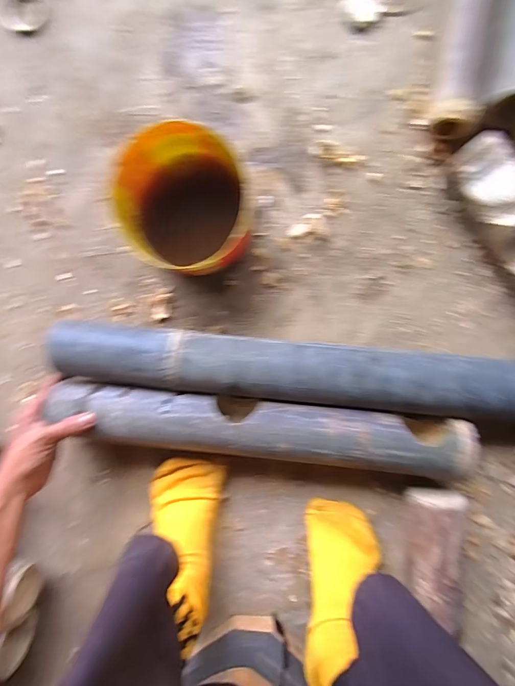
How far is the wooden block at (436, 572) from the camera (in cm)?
44.9
